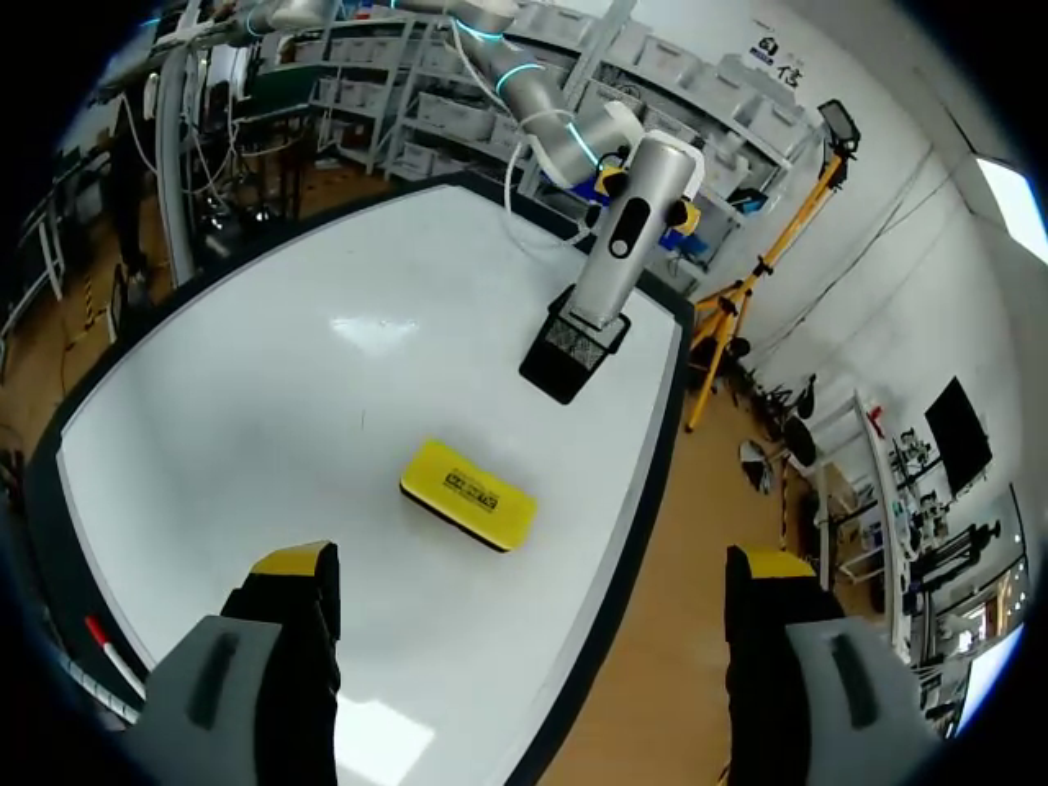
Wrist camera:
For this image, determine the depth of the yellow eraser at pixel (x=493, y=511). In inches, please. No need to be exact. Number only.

10

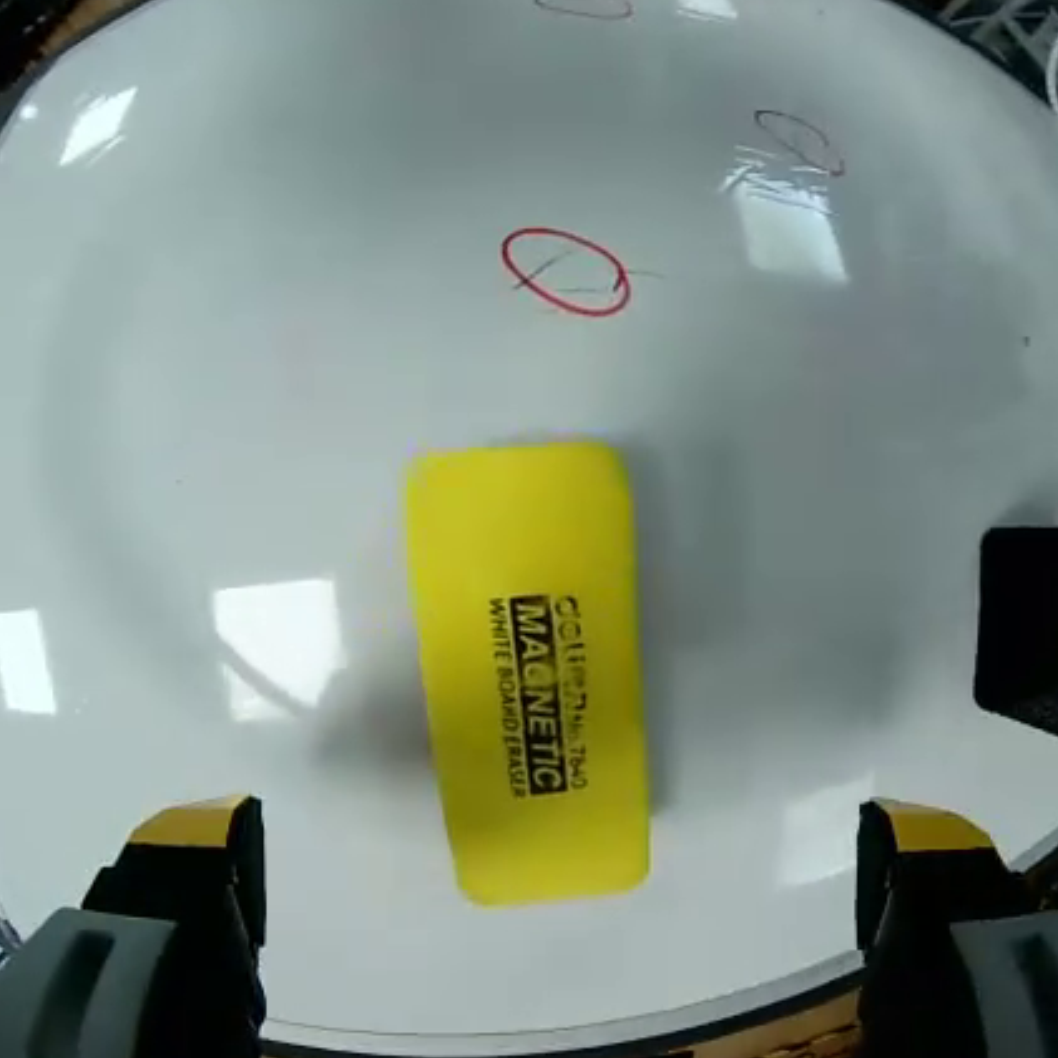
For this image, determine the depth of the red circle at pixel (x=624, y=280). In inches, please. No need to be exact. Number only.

5

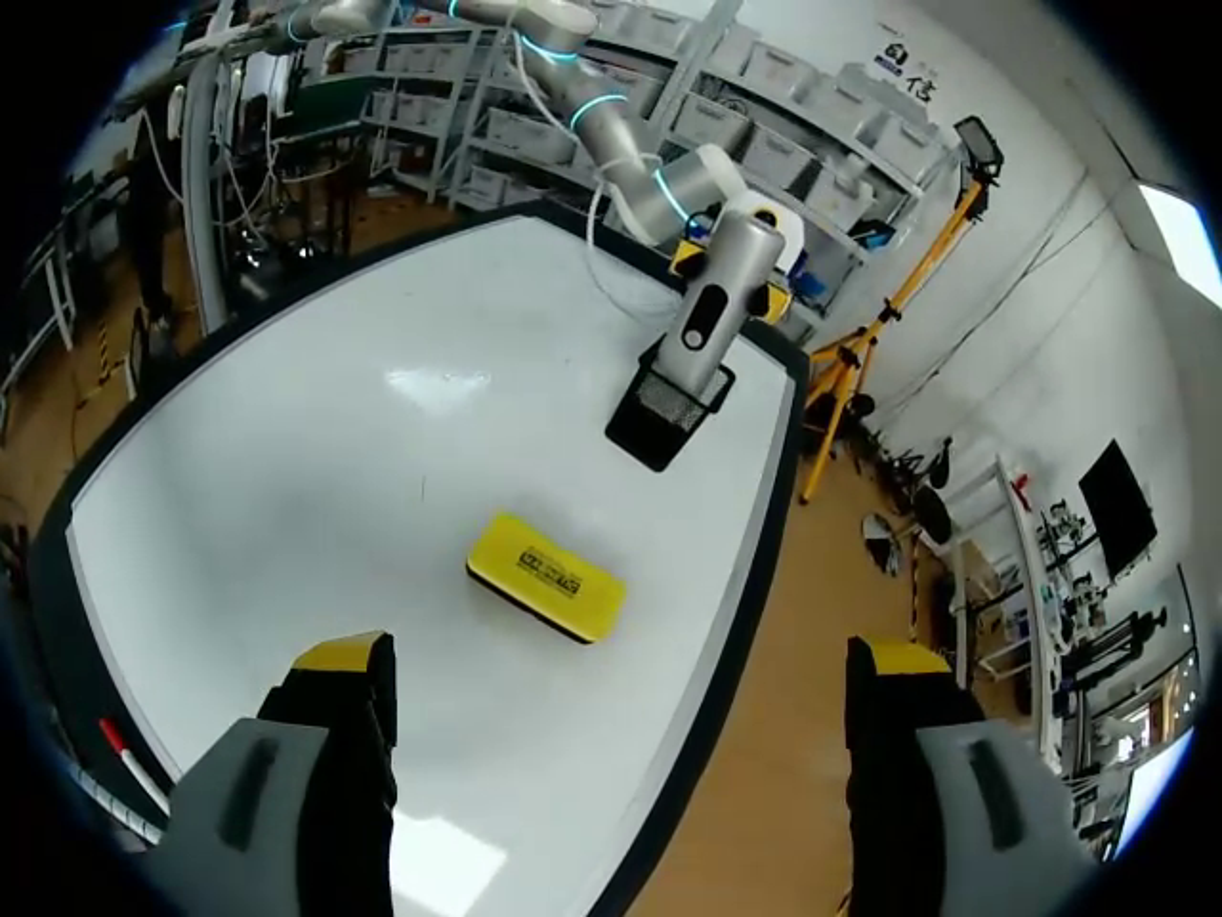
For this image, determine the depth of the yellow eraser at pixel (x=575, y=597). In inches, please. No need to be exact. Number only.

10

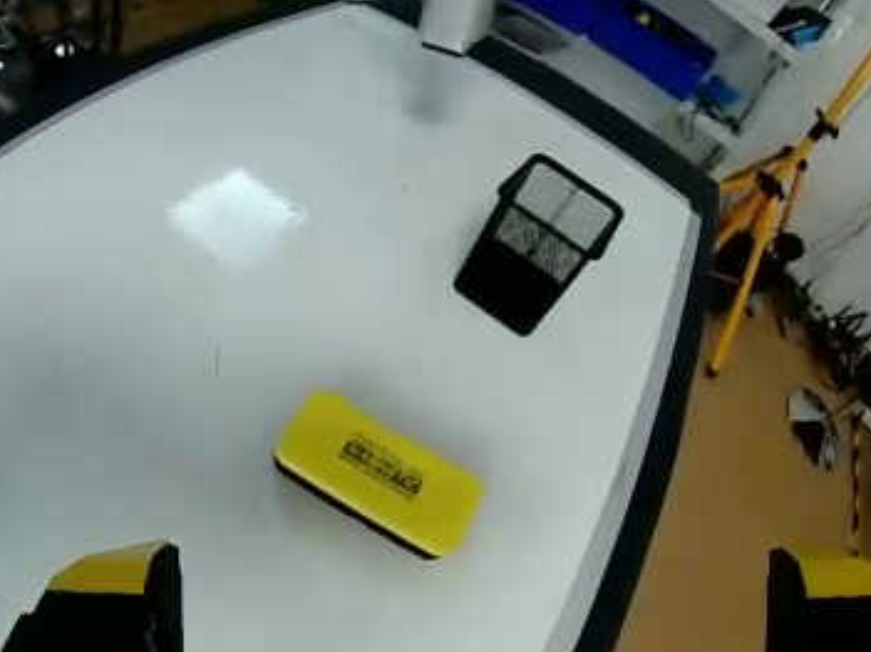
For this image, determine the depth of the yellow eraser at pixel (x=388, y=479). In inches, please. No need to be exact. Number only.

10

